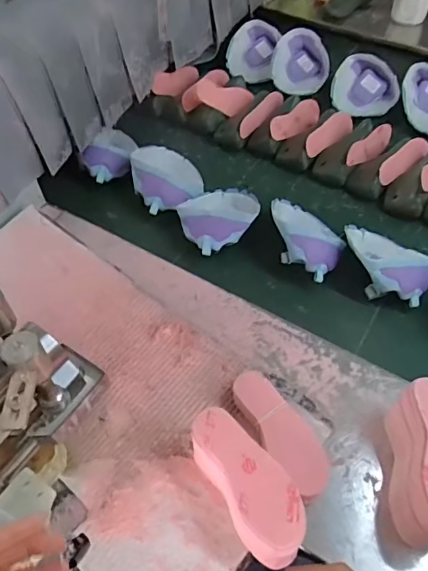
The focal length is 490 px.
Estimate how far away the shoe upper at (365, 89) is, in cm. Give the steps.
Opposite edges: (330, 88), (399, 88)
Physical span ~ 13.8 cm
Span in the image = 399 - 330 = 69 px
Distance = focal length * physical span / span in the image = 490 * 13.8 / 69 = 98.0 cm
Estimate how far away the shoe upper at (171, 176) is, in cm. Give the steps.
Opposite edges: (132, 181), (203, 181)
Physical span ~ 12.4 cm
Span in the image = 203 - 132 = 71 px
Distance = focal length * physical span / span in the image = 490 * 12.4 / 71 = 85.6 cm
